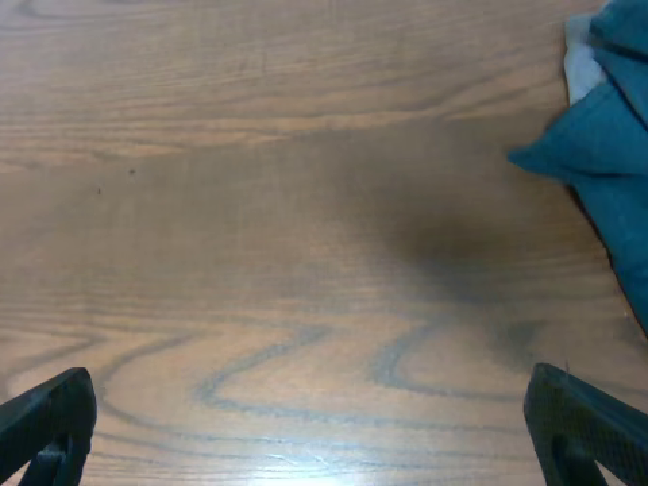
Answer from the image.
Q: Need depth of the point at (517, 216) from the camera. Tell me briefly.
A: The point at (517, 216) sits 35.1 centimetres from the camera.
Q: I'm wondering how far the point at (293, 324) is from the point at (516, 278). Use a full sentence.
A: The 3D distance between the point at (516, 278) and the point at (293, 324) comes to 17.4 centimetres.
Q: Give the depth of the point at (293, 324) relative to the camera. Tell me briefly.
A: The point at (293, 324) is at a depth of 34.9 centimetres.
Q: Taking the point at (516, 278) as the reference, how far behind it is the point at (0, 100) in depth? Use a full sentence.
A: Along the viewing axis, the point at (0, 100) lies beyond the point at (516, 278) by 15.4 centimetres.
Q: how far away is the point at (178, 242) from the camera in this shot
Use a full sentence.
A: The point at (178, 242) lies at roughly 39.0 centimetres from the camera.
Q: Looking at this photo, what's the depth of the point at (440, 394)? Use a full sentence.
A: The image puts the point at (440, 394) at a depth of 31.5 centimetres.
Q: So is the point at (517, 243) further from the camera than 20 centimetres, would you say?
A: Yes.
